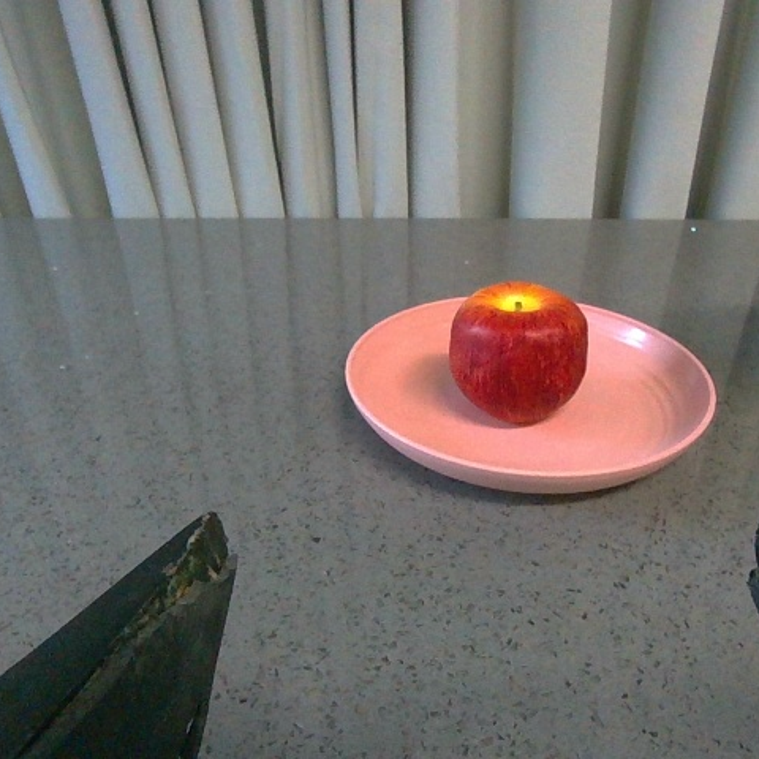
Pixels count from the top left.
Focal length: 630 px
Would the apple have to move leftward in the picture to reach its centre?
Yes
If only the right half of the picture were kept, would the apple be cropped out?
No
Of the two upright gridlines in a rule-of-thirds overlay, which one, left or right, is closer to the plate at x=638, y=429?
Right
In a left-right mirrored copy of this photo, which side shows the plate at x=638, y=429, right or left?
Left
